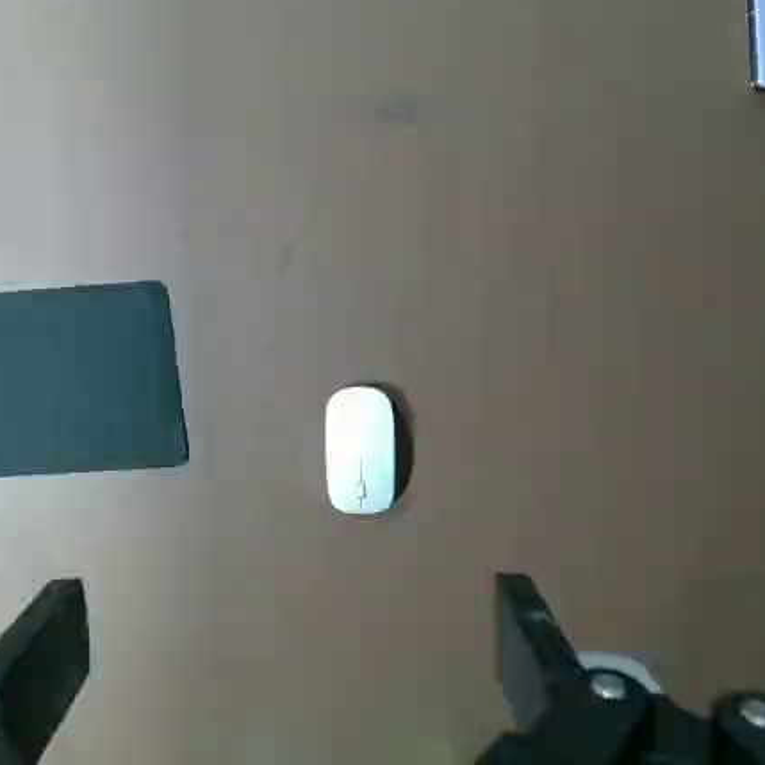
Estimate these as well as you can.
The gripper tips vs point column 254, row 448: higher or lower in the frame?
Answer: Lower.
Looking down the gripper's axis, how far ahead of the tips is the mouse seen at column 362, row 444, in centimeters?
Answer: 41.6 centimeters forward.
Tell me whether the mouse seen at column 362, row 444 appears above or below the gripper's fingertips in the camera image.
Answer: Above.
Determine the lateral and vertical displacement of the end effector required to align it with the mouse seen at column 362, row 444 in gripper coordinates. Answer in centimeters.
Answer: 3.1 centimeters right, 8.2 centimeters down.
